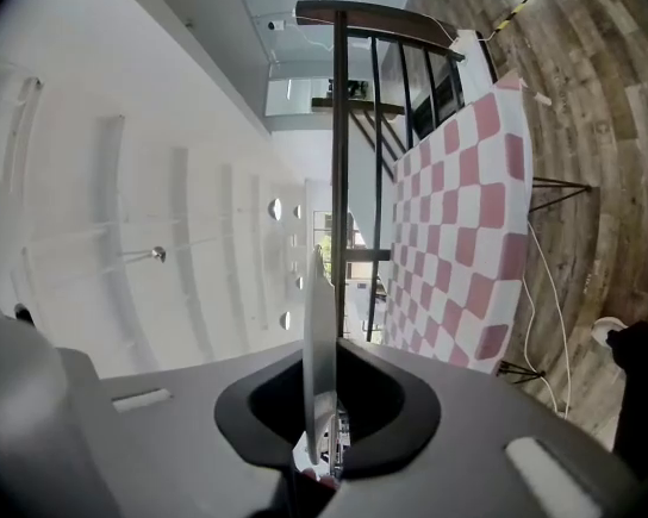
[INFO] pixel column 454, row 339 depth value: 36 centimetres
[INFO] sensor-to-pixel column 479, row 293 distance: 30 centimetres
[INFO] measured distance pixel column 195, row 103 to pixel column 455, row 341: 285 centimetres
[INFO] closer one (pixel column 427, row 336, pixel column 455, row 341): Pixel column 455, row 341
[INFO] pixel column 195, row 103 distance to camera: 139 centimetres
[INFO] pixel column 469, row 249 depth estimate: 32 centimetres
